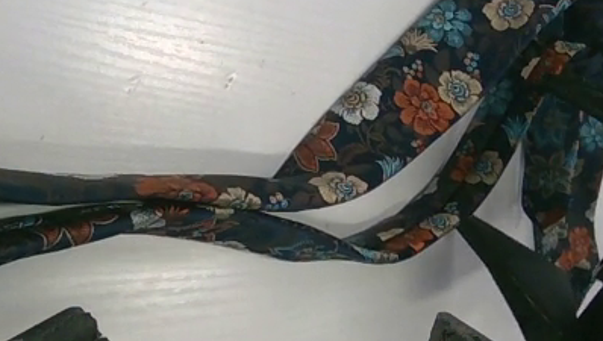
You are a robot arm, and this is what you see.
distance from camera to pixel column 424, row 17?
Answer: 34.7 centimetres.
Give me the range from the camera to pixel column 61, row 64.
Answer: 20.4 centimetres.
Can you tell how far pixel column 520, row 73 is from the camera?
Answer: 39.6 centimetres.
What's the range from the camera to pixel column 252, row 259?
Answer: 27.5 centimetres.
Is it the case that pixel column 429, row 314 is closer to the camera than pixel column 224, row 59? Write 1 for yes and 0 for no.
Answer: 0
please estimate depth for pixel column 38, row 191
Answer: 18.7 centimetres.
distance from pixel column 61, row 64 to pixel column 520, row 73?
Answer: 27.9 centimetres.
